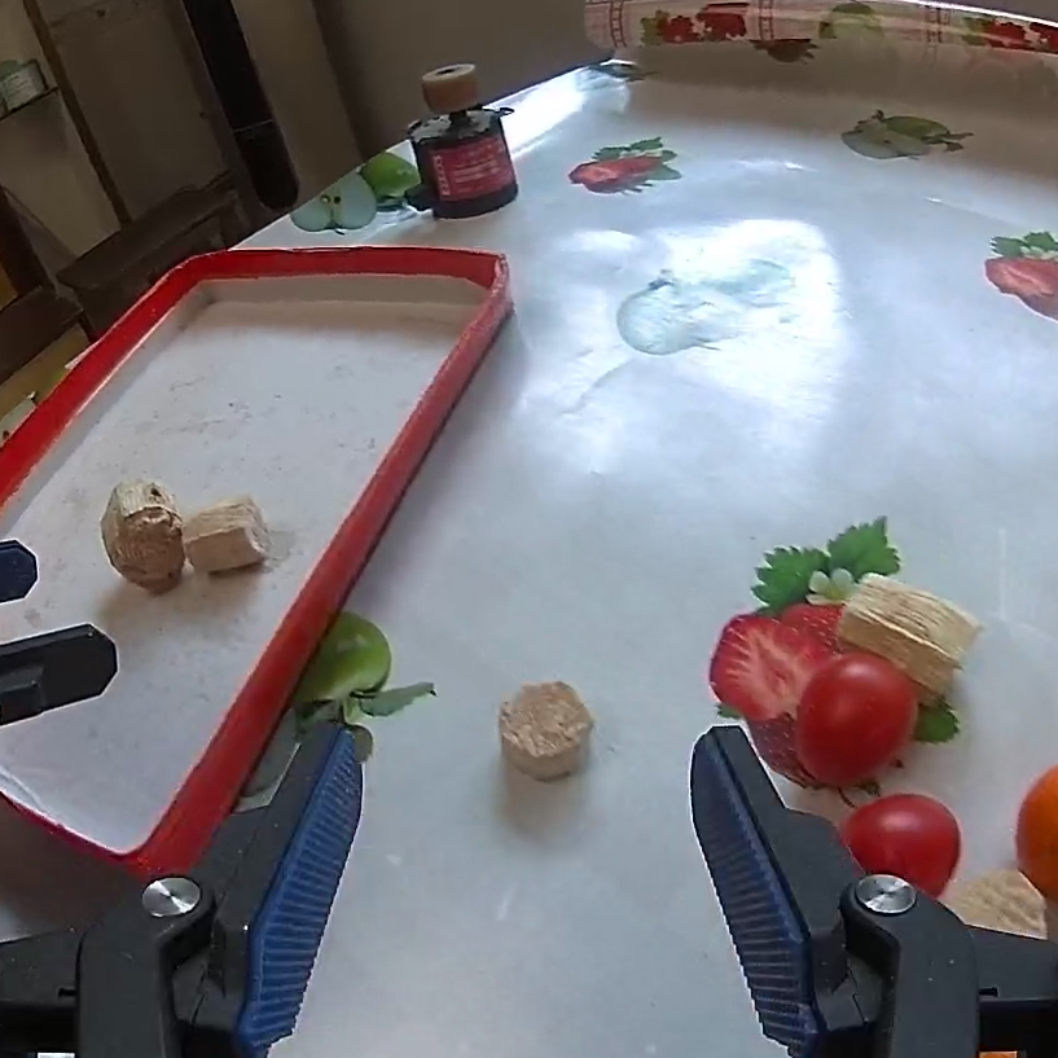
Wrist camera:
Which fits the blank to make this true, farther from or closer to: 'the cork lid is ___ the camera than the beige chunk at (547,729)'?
Farther from
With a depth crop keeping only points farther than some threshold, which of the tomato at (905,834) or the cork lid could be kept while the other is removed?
The cork lid
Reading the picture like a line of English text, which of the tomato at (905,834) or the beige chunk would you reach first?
The beige chunk
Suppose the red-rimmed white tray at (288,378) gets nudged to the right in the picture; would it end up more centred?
Yes
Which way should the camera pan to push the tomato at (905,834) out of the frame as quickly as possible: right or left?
Left
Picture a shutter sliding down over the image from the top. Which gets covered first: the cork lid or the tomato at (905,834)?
The cork lid
